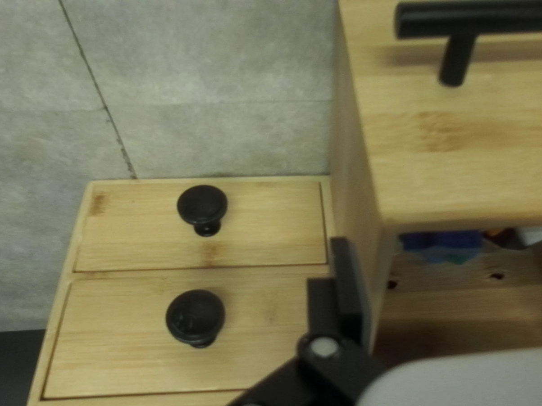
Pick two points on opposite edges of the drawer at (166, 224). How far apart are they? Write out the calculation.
Actual size ≈ 15.7 cm
Opposite edges: (82, 227), (323, 219)
Apparent size = √((323 - 82)² + (227 - 219)²) = 241 px
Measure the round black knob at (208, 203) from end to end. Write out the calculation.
Actual size ≈ 3.0 cm
Opposite edges: (189, 223), (222, 190)
Apparent size = √((222 - 189)² + (223 - 190)²) = 47 px
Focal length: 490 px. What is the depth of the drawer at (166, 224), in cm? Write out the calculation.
Depth = focal length × actual size / apparent size = 490 × 15.7 / 241 = 31.9 cm
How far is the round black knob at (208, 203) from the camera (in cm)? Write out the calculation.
Depth = focal length × actual size / apparent size = 490 × 3.0 / 47 = 31.3 cm
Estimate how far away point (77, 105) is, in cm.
28.3
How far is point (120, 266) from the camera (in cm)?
30.1
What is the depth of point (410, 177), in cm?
17.8
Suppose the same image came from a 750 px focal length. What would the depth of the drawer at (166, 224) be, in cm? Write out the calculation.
Depth = focal length × actual size / apparent size = 750 × 15.7 / 241 = 48.9 cm
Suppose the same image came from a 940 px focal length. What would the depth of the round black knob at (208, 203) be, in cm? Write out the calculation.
Depth = focal length × actual size / apparent size = 940 × 3.0 / 47 = 60.0 cm
